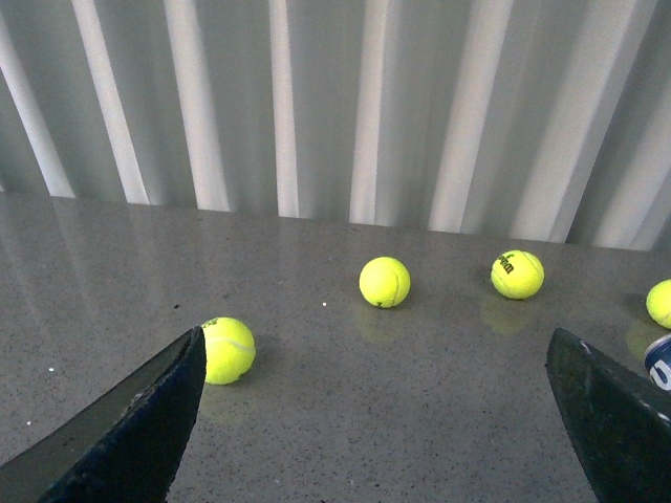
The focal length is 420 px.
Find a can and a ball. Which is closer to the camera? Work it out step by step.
Can: pixel (657, 353), depth ≈ 42.7 cm
Ball: pixel (385, 277), depth ≈ 52.8 cm
Compare the depths: 42.7 < 52.8
Closer: can
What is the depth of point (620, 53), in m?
0.57
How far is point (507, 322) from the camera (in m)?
0.55
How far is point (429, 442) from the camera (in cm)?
38.6
